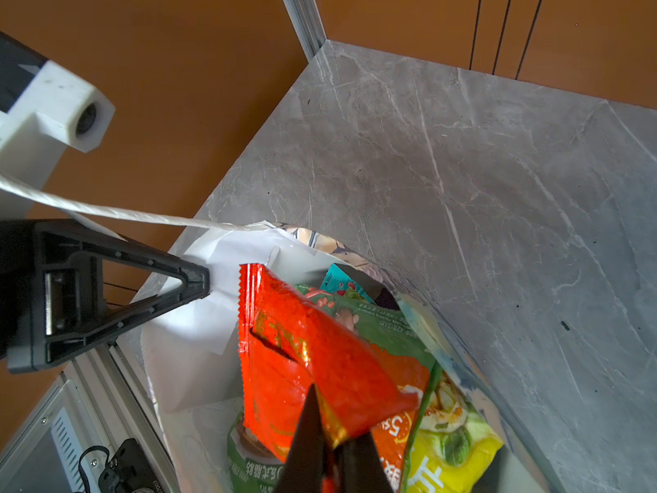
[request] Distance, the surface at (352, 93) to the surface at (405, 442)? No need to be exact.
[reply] 21 in
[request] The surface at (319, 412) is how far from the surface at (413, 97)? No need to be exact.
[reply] 20 in
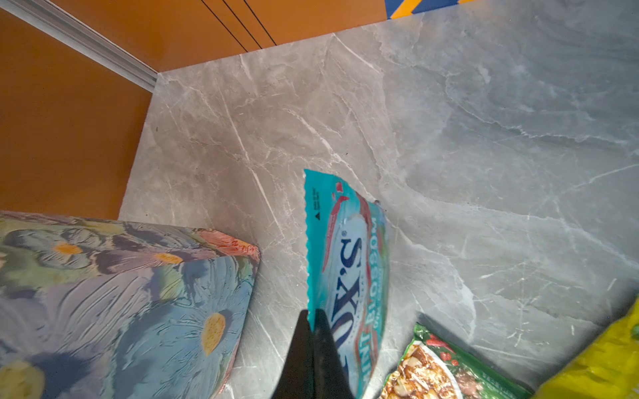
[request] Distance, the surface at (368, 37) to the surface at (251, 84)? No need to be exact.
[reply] 9 in
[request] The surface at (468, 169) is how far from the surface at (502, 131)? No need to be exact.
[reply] 2 in
